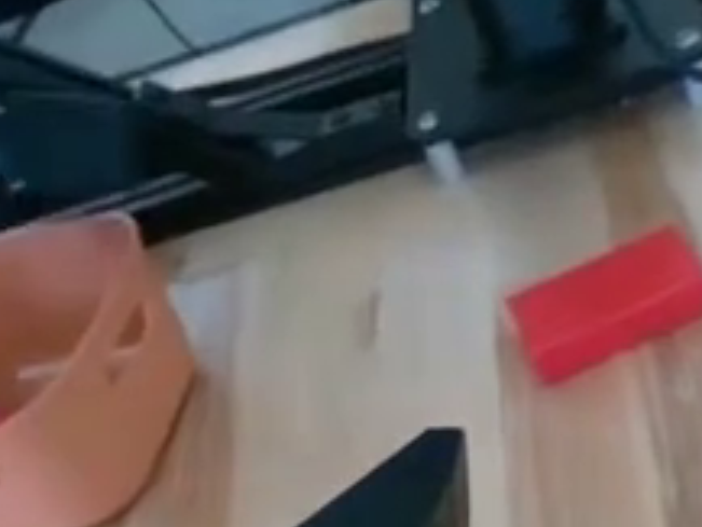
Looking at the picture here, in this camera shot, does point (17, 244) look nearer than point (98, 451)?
No

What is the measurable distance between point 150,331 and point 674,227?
0.568 ft

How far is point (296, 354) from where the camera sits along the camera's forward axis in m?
0.38

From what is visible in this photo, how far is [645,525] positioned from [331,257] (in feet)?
0.62

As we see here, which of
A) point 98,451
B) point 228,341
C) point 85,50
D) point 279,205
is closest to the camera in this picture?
point 98,451

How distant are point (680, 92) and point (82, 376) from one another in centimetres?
24.7

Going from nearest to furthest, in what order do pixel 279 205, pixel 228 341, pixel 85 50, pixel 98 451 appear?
pixel 98 451, pixel 228 341, pixel 279 205, pixel 85 50

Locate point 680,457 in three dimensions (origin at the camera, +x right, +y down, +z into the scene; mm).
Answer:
(90, 53, 275)

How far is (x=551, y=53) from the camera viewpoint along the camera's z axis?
0.41 metres

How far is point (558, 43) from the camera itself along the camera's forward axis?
41.0 centimetres

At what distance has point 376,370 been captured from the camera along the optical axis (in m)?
0.36

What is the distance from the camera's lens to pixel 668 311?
308 millimetres

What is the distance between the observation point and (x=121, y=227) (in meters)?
0.38

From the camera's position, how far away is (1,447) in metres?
0.32

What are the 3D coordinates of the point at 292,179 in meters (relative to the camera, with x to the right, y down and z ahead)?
(-0.022, -0.035, 0.457)

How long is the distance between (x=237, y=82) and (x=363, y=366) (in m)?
0.22

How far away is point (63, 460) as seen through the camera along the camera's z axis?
0.33m

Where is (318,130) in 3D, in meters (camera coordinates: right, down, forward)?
(-0.011, -0.055, 0.448)

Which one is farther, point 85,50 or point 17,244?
point 85,50

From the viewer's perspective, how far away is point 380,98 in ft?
1.45

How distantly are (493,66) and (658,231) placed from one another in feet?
0.37

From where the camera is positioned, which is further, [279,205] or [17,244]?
[279,205]

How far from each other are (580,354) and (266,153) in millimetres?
190
